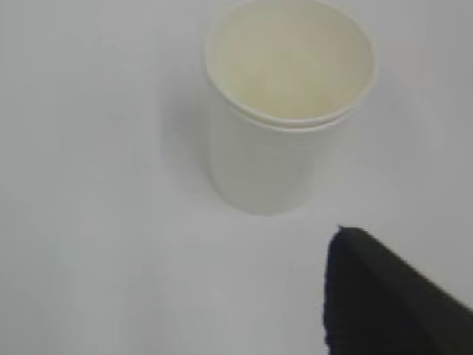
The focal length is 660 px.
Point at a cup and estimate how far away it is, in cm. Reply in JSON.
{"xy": [290, 63], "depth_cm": 30.6}
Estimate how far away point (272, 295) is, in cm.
29.8
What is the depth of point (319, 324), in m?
0.289
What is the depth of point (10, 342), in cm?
28.6
